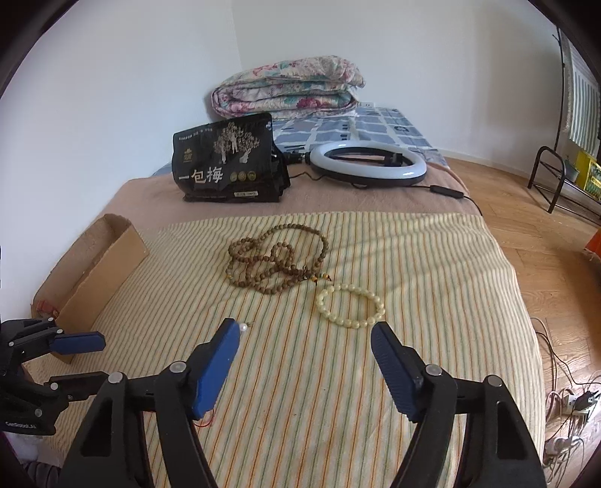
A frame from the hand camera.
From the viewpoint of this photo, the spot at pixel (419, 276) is 9.2 inches away.
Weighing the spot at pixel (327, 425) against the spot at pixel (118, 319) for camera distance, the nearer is the spot at pixel (327, 425).
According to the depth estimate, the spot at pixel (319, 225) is 12.5 inches from the camera.
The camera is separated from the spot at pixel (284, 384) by 7.0 inches.
